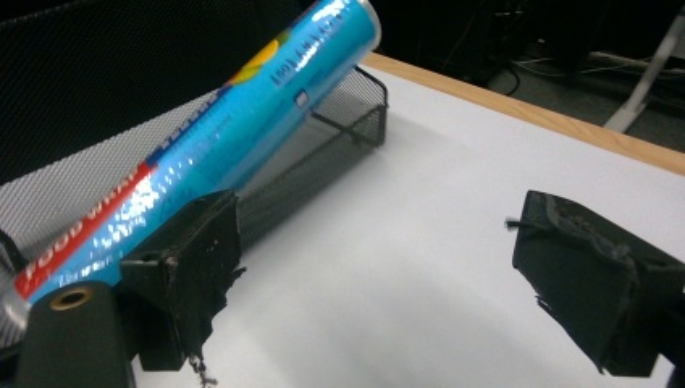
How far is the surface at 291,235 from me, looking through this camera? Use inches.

Somewhere near 11.5 in.

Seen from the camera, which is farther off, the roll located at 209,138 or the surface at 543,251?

The roll located at 209,138, it's more distant.

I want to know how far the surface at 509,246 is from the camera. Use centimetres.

Its depth is about 27.1 cm.

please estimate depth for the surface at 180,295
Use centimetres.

6.2 cm or so.

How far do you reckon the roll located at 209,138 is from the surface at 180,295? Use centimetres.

roughly 17.9 cm

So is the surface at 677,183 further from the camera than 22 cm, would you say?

yes

